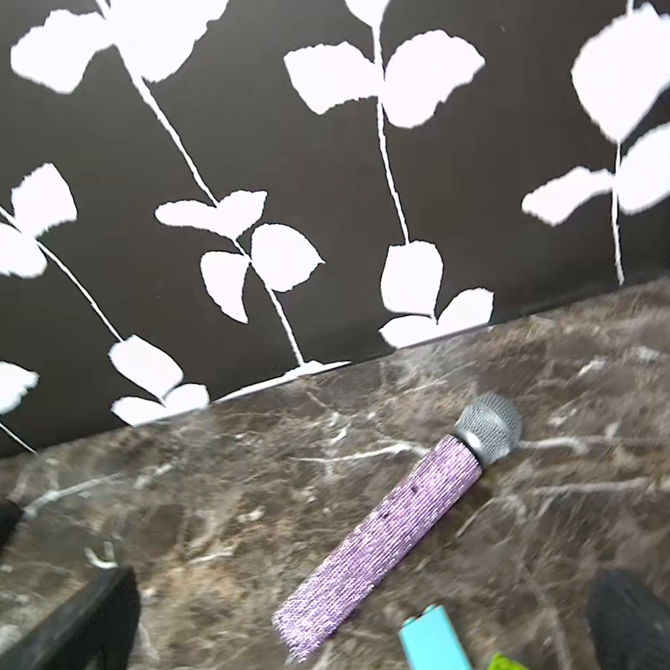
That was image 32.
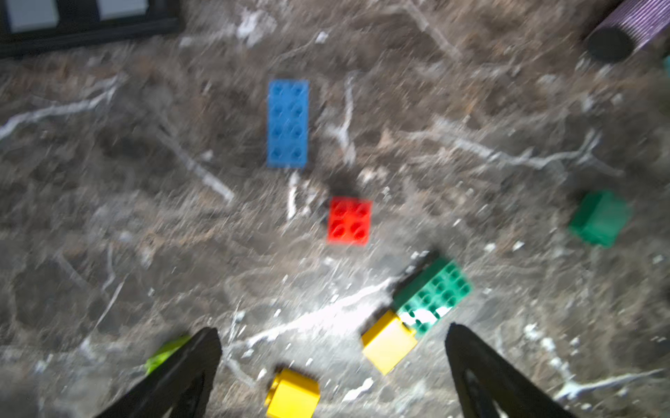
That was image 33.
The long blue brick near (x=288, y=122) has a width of 3 cm.
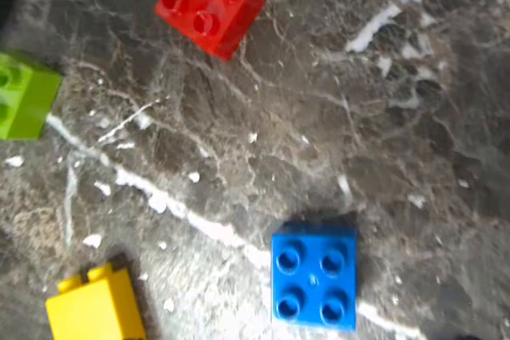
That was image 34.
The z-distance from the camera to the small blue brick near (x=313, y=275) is 16 cm.
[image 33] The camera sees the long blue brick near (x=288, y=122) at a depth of 19 cm.
